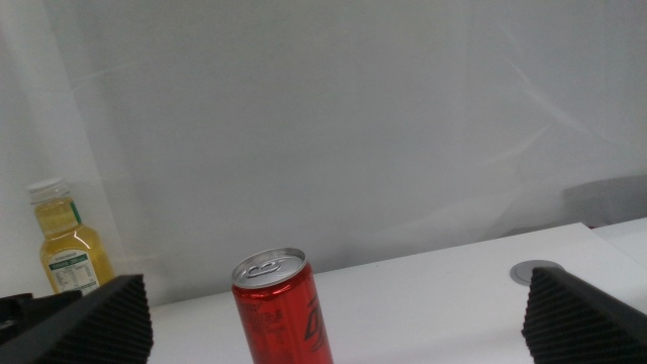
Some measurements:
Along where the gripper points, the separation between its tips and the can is 15 centimeters.
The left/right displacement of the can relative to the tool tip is 3 centimeters to the left.
